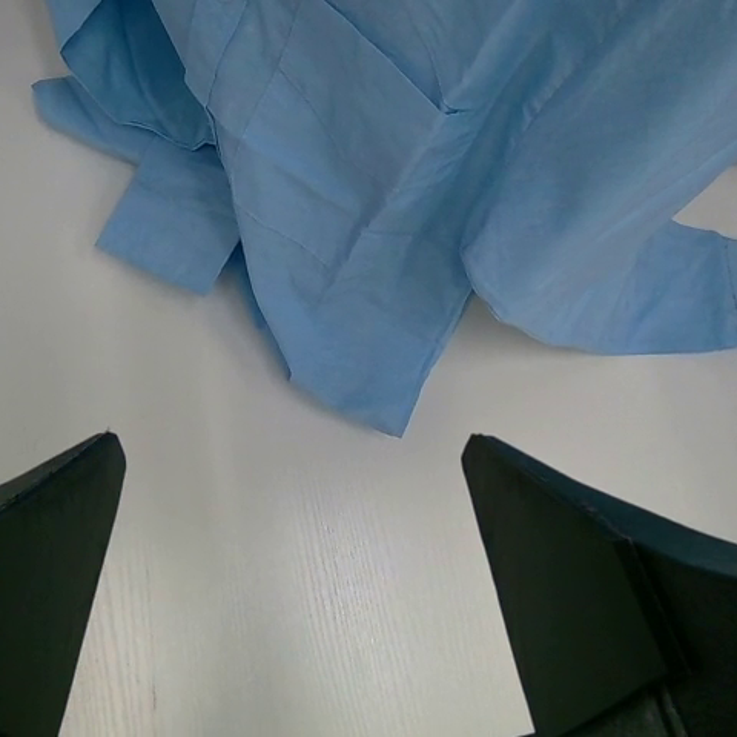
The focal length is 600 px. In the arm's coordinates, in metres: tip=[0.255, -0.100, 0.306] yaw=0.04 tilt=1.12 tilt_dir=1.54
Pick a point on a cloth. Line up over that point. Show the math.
Cloth: pixel (401, 157)
Spot straight below the gripper: (240, 499)
Error right in the image ≈ 0.068 m
Error up in the image ≈ 0.166 m
Image right, in the arm's axes = (cos(yaw), sin(yaw)) = (cos(0.04), sin(0.04)) = (0.999, 0.040)
Image up, in the arm's axes = (-sin(yaw), cos(yaw)) = (-0.040, 0.999)
Move = error right × image right + error up × image up = 0.068 × (0.999, 0.040) + 0.166 × (-0.040, 0.999) = (0.061, 0.169) m
Goal = tip + move = (0.255, -0.100) + (0.061, 0.169) = (0.316, 0.069) m
Distance to move = √(0.061² + 0.169²) = 0.180 m
Already lined up (within 0.02 m)? 0.180 ≥ 0.02, so no
